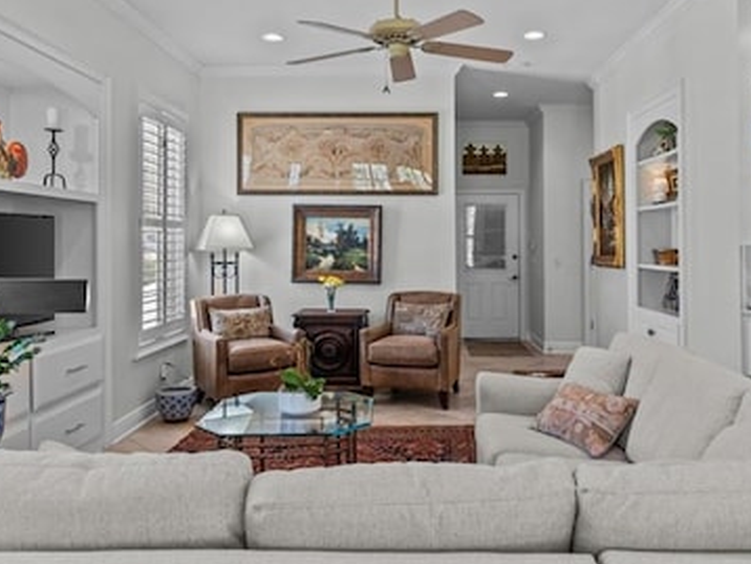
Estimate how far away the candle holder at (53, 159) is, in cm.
399.4
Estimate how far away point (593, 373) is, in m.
3.039
